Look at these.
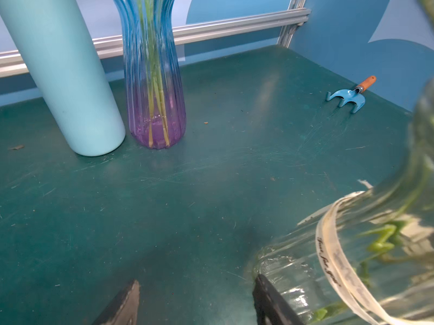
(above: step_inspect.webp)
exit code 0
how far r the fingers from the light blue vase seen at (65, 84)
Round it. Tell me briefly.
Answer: 10 inches away.
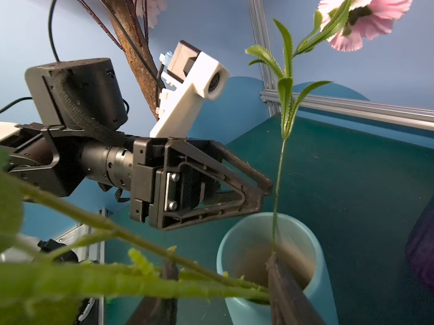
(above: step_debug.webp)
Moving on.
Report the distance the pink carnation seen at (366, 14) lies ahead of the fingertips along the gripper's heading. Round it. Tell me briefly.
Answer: Around 6 inches to go.
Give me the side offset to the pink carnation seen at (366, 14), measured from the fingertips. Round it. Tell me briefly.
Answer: Close to 5 inches to the right.
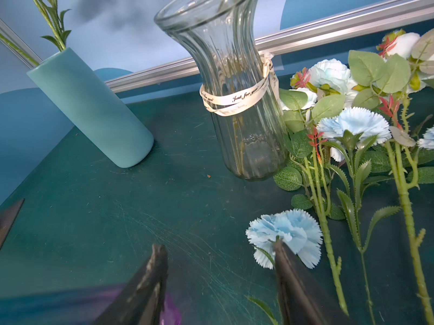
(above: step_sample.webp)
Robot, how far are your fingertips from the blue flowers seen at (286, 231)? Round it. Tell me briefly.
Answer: Estimated at 4 inches.
